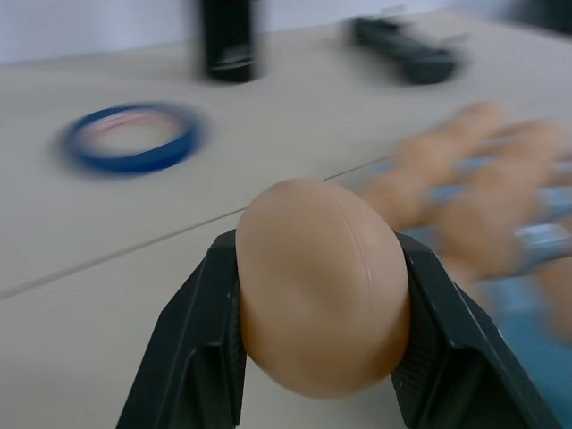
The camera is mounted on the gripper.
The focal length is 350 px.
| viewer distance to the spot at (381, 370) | 65 mm |
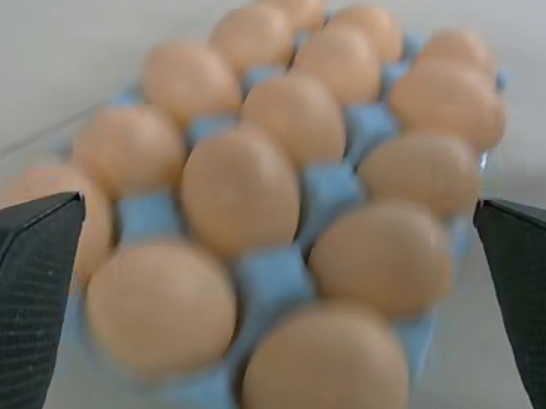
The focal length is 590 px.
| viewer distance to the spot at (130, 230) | 178 mm |
